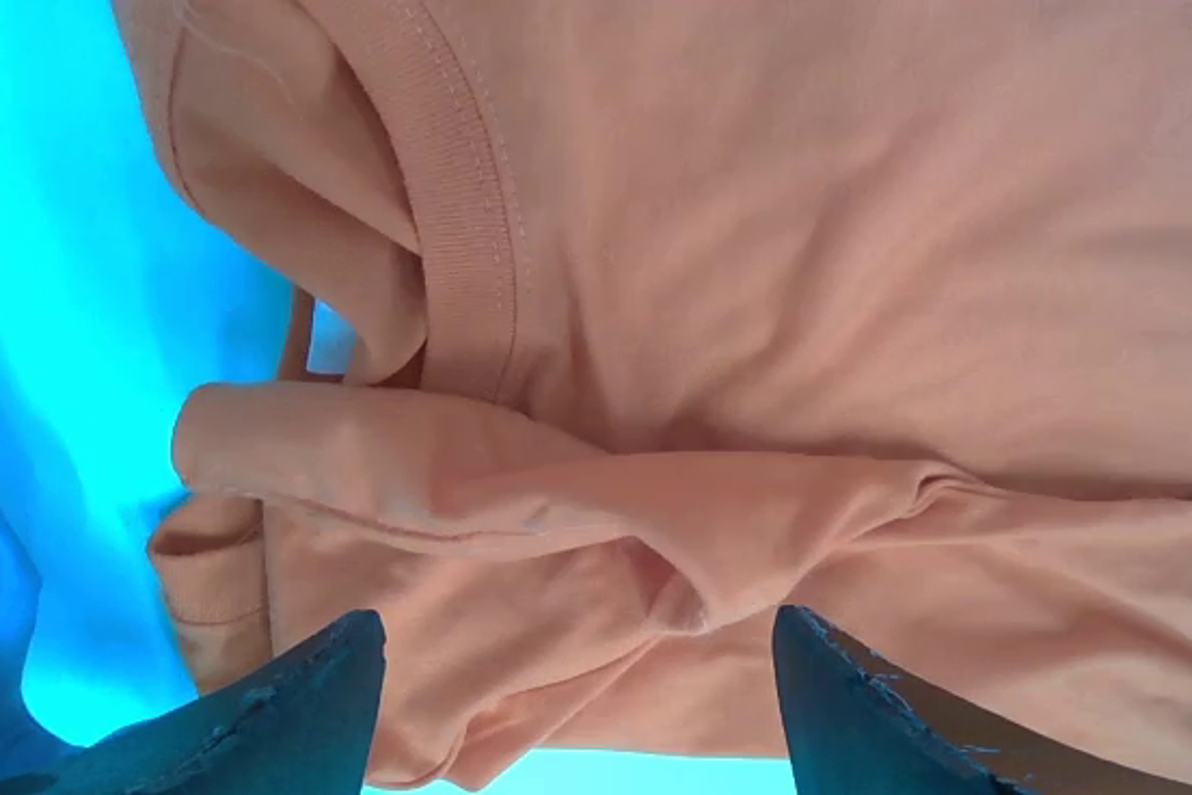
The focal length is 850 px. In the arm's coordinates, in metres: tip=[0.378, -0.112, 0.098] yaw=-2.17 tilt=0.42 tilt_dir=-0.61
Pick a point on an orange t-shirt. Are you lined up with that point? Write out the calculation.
Orange t-shirt: at (860, 260)
Where the gripper would land: (576, 515)
Offset right in the image ≈ 0.065 m
Offset up in the image ≈ 0.050 m
Image right, in the arm's axes = (cos(yaw), sin(yaw)) = (cos(-2.17), sin(-2.17)) = (-0.564, -0.826)
Image up, in the arm's axes = (-sin(yaw), cos(yaw)) = (0.826, -0.564)
Move = offset right × image right + offset up × image up = 0.065 × (-0.564, -0.826) + 0.050 × (0.826, -0.564) = (0.005, -0.082) m
Goal = tip + move = (0.378, -0.112) + (0.005, -0.082) = (0.383, -0.194) m
Distance to move = √(0.005² + (-0.082)²) = 0.082 m
Lined up (within 0.02 m)? 0.082 ≥ 0.02, so no
